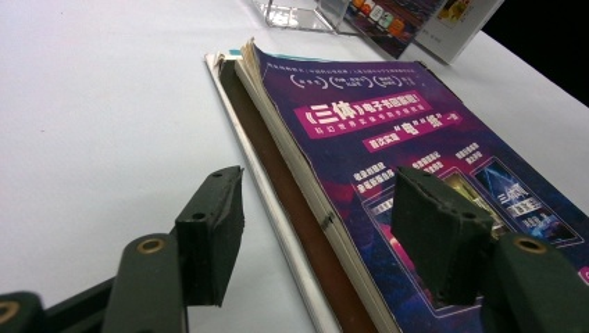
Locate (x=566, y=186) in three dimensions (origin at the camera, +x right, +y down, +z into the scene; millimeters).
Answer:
(233, 17, 257)

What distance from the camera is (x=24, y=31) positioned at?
0.178 m

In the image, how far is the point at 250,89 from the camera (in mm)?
184

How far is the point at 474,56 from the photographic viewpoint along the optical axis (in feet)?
1.357

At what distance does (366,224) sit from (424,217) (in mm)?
56

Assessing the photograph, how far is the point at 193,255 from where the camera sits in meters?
0.067

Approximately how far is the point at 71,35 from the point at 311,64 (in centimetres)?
15.6

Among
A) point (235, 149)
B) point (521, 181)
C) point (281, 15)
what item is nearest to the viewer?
point (235, 149)

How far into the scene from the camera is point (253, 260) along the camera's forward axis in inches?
5.11

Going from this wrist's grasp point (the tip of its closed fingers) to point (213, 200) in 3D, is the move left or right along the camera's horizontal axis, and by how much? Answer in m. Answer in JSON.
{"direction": "left", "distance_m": 0.030}

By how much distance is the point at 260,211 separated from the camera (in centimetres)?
14.7

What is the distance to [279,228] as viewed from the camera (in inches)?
5.58

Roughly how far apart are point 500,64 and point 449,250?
1.527 feet

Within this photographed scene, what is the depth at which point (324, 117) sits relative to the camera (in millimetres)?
179

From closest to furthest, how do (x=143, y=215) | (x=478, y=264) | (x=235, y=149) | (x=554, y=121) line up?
1. (x=478, y=264)
2. (x=143, y=215)
3. (x=235, y=149)
4. (x=554, y=121)

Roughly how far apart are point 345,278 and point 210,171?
8.2cm

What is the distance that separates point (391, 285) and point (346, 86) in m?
0.141

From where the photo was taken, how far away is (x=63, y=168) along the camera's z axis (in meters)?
0.130

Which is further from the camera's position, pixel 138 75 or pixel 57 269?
pixel 138 75

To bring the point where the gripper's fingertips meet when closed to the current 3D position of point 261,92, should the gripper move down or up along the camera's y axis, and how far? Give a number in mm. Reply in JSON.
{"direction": "up", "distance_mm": 50}

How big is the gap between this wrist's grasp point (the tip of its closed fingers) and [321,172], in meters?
0.033

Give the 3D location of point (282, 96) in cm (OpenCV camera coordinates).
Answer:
(-0.7, -4.1, 17.5)

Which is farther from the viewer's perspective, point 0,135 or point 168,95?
point 168,95

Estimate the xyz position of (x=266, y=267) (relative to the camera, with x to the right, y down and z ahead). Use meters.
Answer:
(-0.012, 0.043, 0.130)

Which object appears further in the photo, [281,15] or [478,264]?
[281,15]

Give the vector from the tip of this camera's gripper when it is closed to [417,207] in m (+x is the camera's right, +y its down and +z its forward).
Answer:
(0.025, 0.004, -0.028)
